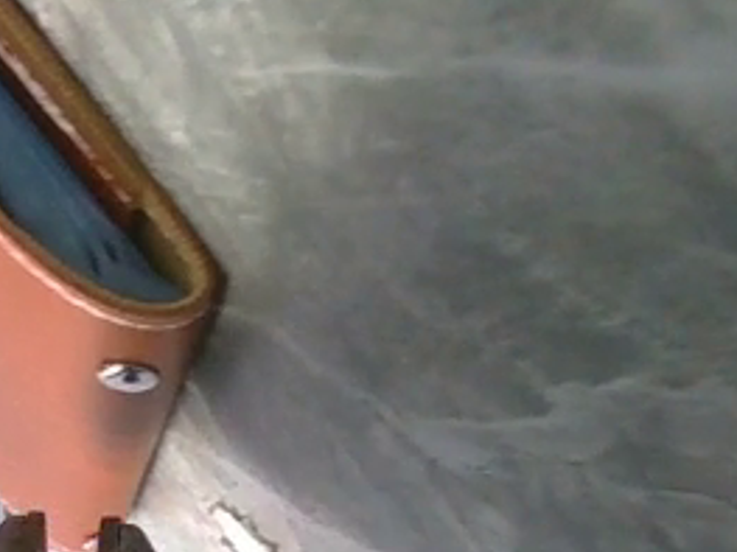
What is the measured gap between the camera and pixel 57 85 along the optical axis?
12.5cm

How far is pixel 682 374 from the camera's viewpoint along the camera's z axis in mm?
77

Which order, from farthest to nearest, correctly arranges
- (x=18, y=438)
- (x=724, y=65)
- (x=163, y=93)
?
(x=18, y=438)
(x=163, y=93)
(x=724, y=65)

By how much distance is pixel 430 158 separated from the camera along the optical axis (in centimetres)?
8.6

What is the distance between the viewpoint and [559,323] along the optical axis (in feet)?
0.275

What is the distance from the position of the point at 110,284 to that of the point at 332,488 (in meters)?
0.032

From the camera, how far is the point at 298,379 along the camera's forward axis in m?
0.122

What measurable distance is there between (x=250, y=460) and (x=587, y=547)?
59mm

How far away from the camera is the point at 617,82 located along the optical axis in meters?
0.069

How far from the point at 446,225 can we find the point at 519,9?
0.065 feet

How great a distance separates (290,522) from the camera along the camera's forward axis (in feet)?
0.481

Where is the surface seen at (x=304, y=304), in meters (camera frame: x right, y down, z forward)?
(-0.006, 0.003, 0.112)

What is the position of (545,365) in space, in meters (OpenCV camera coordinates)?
(0.012, 0.006, 0.087)

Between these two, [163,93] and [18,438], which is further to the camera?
[18,438]

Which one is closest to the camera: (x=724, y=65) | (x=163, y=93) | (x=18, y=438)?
(x=724, y=65)

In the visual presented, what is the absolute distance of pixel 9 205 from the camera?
0.409 feet

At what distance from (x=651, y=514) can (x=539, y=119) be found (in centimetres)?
2.9

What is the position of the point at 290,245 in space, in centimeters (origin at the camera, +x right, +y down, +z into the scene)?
(-0.7, -0.3, 10.9)

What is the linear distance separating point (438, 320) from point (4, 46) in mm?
61

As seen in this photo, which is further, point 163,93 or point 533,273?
point 163,93

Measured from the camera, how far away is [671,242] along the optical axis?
7.2 centimetres
